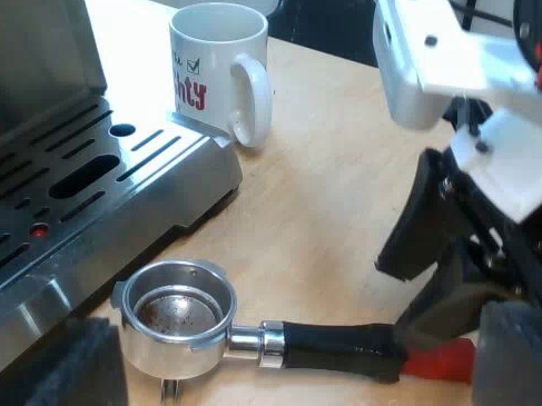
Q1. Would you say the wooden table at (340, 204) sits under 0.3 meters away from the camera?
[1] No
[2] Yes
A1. [1] No

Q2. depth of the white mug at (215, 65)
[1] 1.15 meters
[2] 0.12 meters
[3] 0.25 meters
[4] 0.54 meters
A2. [4] 0.54 meters

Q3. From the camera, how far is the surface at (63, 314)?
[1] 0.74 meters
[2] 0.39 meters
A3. [2] 0.39 meters

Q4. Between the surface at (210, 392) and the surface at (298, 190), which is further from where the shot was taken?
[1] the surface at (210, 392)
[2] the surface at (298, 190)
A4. [2] the surface at (298, 190)

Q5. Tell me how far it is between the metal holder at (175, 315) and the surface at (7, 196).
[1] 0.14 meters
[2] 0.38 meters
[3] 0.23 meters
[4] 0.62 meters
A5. [1] 0.14 meters

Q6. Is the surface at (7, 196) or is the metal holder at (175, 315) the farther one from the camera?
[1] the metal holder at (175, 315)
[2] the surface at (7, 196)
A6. [2] the surface at (7, 196)

